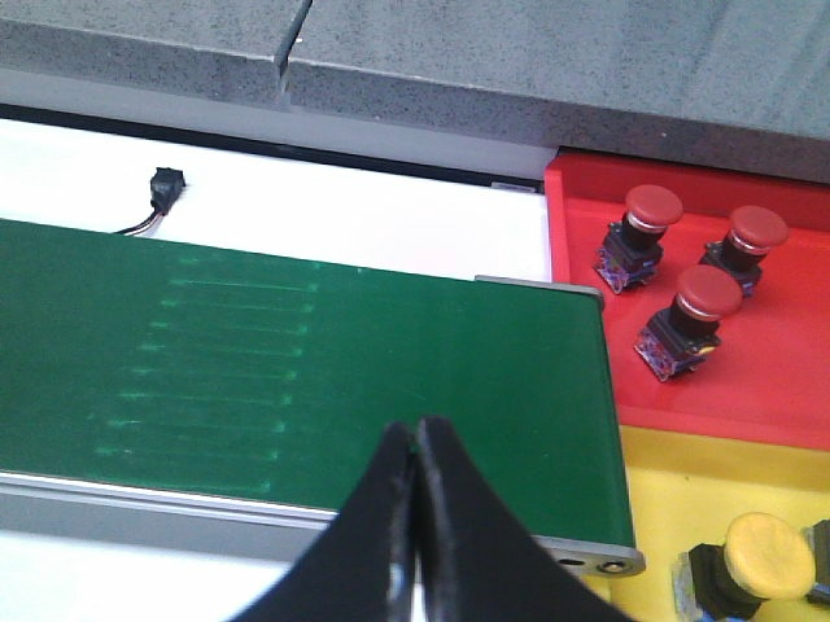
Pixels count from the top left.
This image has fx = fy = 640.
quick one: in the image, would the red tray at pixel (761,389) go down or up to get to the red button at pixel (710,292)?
up

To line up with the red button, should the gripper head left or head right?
right

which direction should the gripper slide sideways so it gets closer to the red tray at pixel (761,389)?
right

